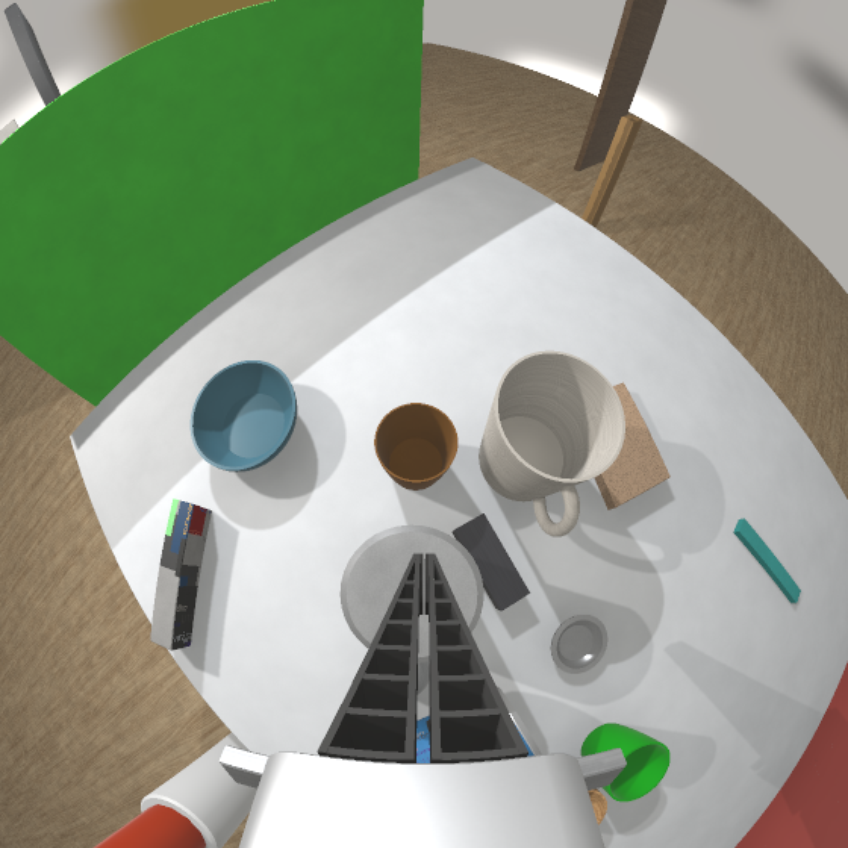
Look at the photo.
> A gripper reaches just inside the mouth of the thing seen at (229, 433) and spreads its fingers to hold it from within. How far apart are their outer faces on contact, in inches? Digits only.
3.8
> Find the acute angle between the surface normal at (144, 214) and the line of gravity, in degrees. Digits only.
90
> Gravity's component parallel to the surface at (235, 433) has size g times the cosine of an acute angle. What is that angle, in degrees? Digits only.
90
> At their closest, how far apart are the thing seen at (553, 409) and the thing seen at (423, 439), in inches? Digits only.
0.8
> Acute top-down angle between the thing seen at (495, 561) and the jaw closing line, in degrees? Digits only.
61
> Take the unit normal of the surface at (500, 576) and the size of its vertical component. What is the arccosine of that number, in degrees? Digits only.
0
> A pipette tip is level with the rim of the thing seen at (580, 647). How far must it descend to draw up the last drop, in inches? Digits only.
0.3
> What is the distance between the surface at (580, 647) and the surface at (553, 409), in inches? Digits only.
8.0
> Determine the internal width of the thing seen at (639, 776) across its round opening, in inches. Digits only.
2.1
